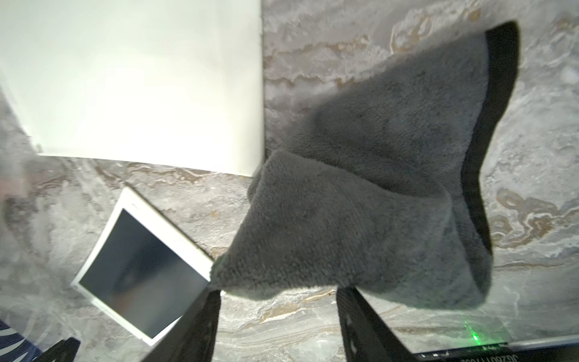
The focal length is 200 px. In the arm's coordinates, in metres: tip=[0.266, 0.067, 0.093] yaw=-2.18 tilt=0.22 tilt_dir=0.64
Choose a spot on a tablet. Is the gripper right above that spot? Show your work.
Tablet: at (143, 274)
Where the gripper would land: (284, 294)
Gap right in the image ≈ -0.204 m
Gap up in the image ≈ -0.127 m (measured in the arm's xy plane; from this camera angle, the point appears above the landing spot)
Image right, in the arm's axes = (cos(yaw), sin(yaw)) = (cos(-2.18), sin(-2.18)) = (-0.572, -0.820)
Image up, in the arm's axes = (-sin(yaw), cos(yaw)) = (0.820, -0.572)
Move = gap right · image right + gap up · image up = -0.204 · (-0.572, -0.820) + (-0.127) · (0.820, -0.572) = (0.013, 0.240) m
New position = tip + move = (0.266, 0.067) + (0.013, 0.240) = (0.279, 0.307) m
Length of the move = √(0.013² + 0.240²) = 0.240 m
Lined up (within 0.02 m)? 0.240 ≥ 0.02, so no
